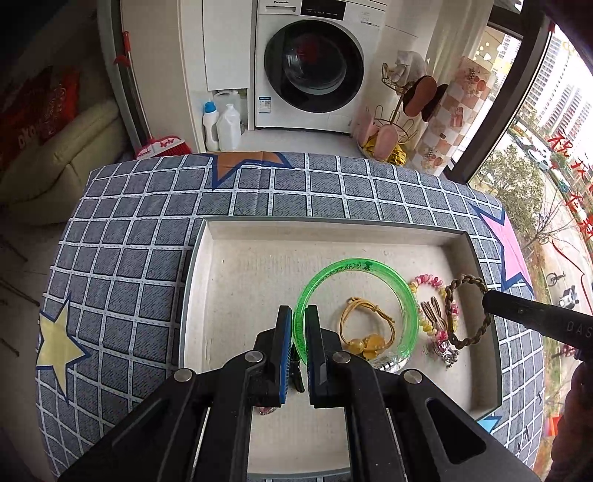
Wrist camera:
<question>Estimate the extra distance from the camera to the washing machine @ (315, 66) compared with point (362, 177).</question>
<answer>19.5 in</answer>
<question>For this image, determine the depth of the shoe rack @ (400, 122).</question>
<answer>42.3 in</answer>
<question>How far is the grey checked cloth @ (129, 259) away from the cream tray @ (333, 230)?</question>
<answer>8.6 in</answer>
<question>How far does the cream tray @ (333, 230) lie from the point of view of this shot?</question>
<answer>8.4 in</answer>
